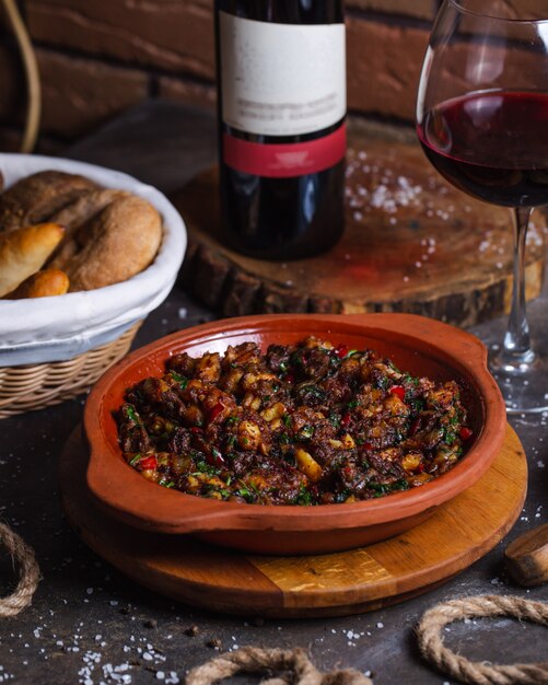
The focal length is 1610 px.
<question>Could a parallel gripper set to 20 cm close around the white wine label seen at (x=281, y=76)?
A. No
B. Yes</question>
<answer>B.</answer>
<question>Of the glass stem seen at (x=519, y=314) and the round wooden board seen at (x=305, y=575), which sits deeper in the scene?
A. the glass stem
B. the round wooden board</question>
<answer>A.</answer>
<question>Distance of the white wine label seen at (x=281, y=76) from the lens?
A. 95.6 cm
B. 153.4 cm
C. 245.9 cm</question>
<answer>A.</answer>
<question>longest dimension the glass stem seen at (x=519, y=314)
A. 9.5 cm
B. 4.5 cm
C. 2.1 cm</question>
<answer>A.</answer>
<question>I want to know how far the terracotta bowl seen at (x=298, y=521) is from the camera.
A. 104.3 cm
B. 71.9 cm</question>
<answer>B.</answer>
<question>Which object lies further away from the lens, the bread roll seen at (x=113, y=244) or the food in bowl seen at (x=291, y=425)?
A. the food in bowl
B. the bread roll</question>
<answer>B.</answer>
